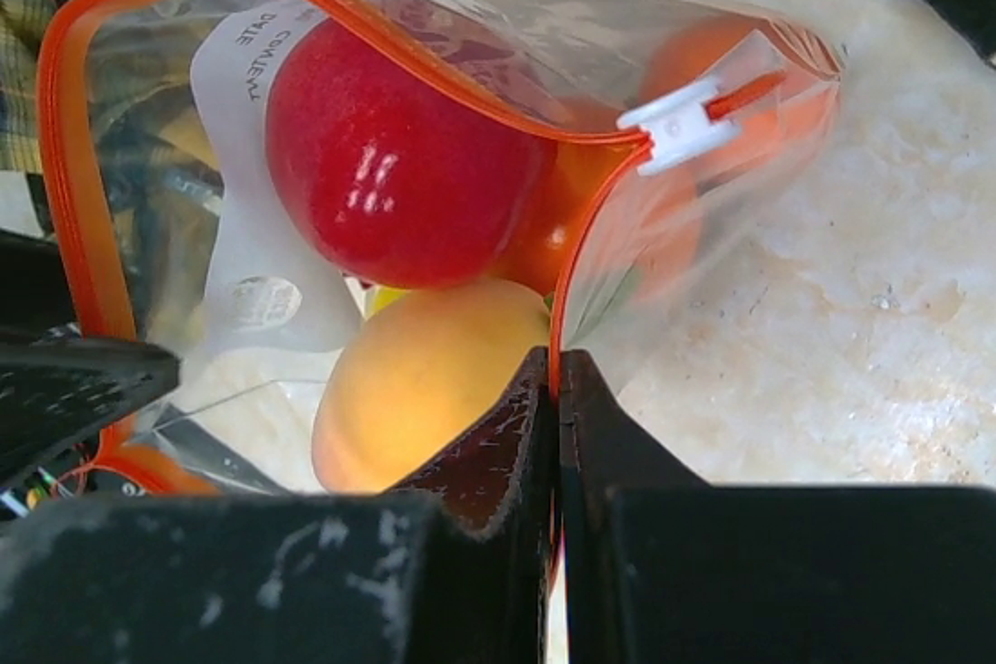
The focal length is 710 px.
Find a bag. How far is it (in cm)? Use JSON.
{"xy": [174, 196], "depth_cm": 17.2}
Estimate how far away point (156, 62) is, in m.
0.154
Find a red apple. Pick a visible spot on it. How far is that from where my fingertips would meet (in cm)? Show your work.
Where the fingertips would meet: at (561, 357), depth ≈ 14.9 cm
Red apple: at (408, 187), depth ≈ 16.6 cm
Ahead = object depth - fingertip depth = 16.6 - 14.9 = 1.7 cm
Right of the fingertips ≈ -3.6 cm
Down from the fingertips ≈ -3.7 cm
Distance = √(ahead² + right² + down²) = √(1.7² + (-3.6)² + (-3.7)²) = 5.4 cm
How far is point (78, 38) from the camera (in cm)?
13.7
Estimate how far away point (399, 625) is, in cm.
3.0
